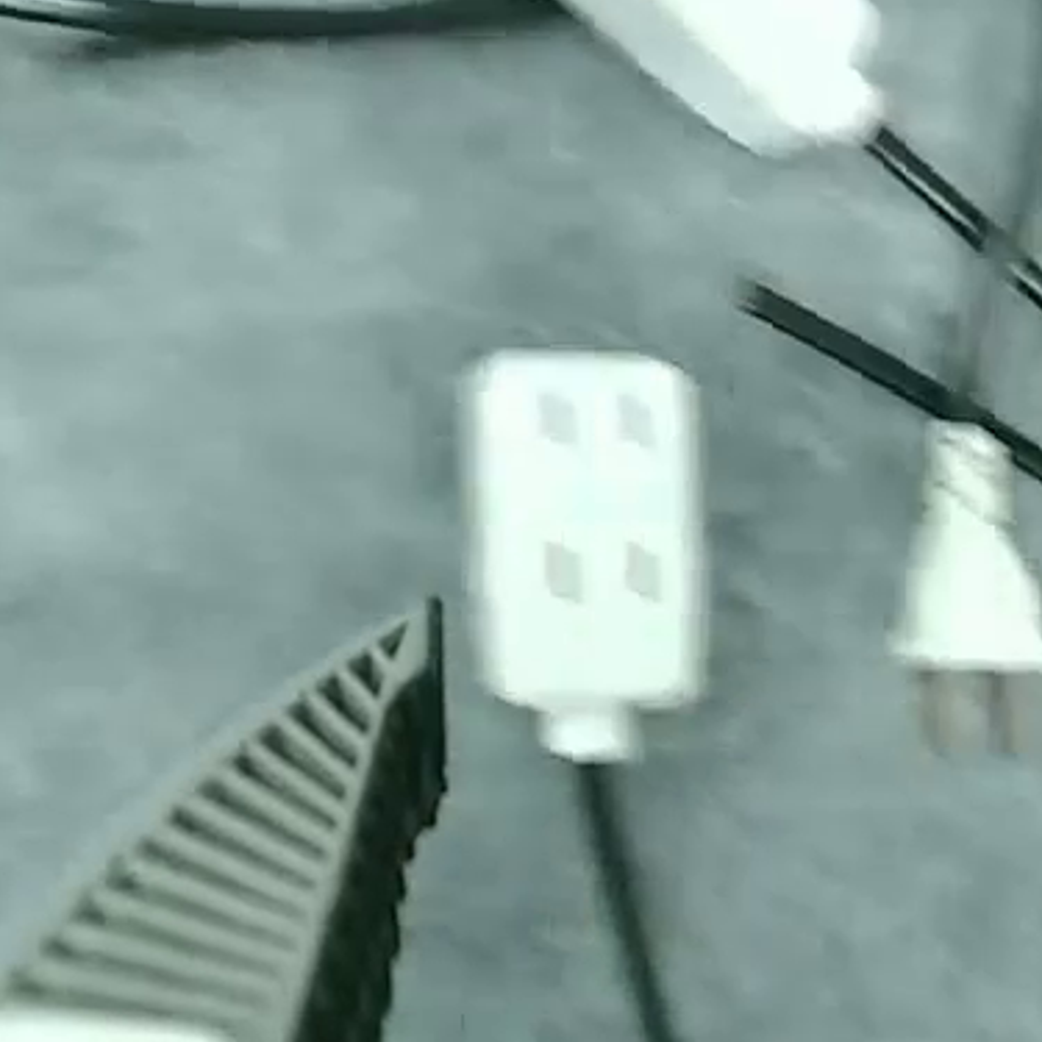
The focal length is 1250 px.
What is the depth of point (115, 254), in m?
0.191
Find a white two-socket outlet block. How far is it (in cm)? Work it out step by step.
Location: (582, 523)
Endpoints: (575, 351), (593, 762)
Size in the image = sqrt((593 - 575)**2 + (762 - 351)**2) = 411 px
Physical size ~ 6.0 cm
Distance = focal length * physical size / size in the image = 1250 * 6.0 / 411 = 18.2 cm
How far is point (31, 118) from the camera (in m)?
0.192
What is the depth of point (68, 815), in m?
0.173
